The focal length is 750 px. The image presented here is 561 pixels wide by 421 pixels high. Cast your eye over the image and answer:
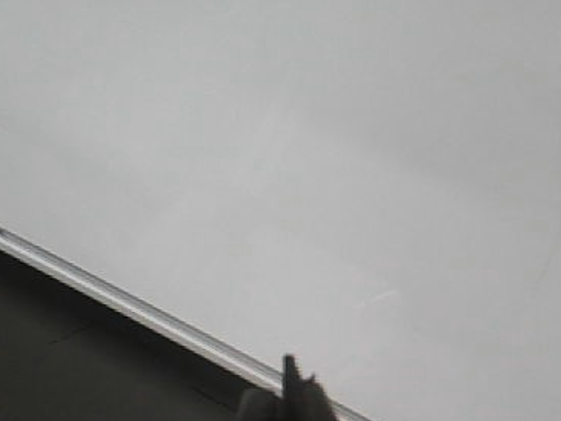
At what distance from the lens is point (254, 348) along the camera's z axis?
1.654 feet

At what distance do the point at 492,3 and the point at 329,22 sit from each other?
0.085 m

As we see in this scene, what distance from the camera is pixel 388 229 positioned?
439 mm

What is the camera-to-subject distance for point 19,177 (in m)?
0.531

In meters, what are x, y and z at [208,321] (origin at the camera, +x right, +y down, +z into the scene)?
(-0.049, 0.076, 0.511)

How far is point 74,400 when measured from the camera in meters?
1.210

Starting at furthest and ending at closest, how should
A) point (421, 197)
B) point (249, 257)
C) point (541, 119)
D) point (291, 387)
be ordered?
1. point (249, 257)
2. point (421, 197)
3. point (541, 119)
4. point (291, 387)

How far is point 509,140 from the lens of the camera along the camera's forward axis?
398 mm

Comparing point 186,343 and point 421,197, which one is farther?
point 186,343

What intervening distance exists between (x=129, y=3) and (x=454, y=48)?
0.192 meters

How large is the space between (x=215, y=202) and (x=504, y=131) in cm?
18.0

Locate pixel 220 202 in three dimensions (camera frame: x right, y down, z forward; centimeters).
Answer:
(-3.8, -0.5, 47.6)

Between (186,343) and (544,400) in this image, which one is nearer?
(544,400)

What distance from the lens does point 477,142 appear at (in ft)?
1.326

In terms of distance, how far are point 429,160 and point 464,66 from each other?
53 millimetres

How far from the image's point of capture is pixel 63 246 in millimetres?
538

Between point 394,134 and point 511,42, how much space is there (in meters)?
0.076

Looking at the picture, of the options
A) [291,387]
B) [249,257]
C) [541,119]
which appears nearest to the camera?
[291,387]

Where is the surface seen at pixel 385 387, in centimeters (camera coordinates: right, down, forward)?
(6.6, 11.2, 47.6)

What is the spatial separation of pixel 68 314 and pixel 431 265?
979 millimetres

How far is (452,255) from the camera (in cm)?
43.0

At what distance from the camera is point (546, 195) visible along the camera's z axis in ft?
1.311

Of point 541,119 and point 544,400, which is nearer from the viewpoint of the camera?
point 541,119
